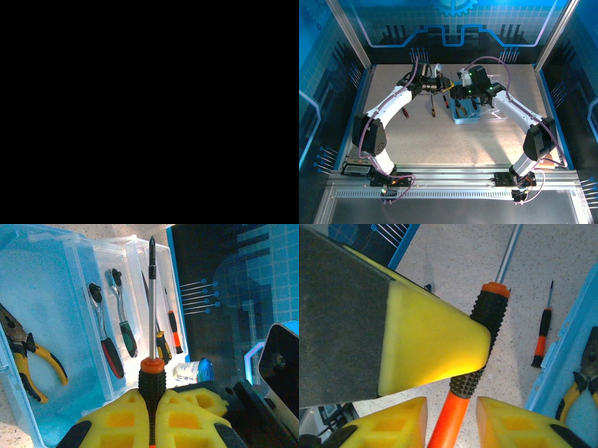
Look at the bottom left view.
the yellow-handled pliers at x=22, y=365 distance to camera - 0.240 metres
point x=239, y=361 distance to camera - 0.658 metres
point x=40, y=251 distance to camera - 0.274 metres
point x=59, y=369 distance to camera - 0.282 metres
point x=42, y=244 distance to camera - 0.248 metres
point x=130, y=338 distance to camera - 0.308 metres
